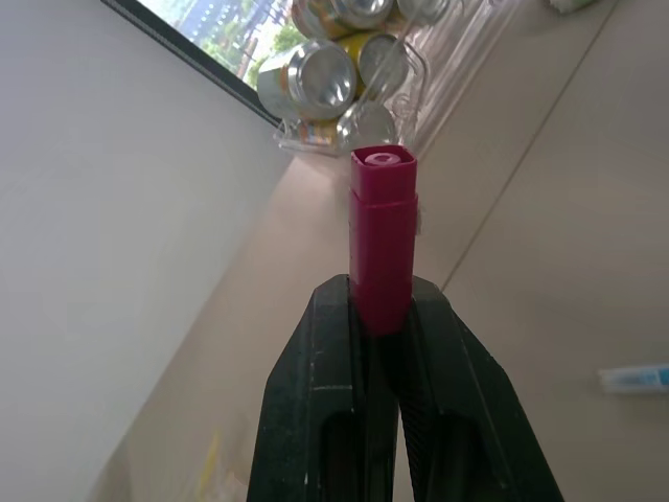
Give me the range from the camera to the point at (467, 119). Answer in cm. 35.0
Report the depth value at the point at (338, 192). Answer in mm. 467
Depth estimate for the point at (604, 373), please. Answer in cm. 18.0
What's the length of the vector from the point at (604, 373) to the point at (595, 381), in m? 0.005
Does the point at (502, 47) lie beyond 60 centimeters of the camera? No
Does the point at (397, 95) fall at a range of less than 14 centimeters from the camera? No
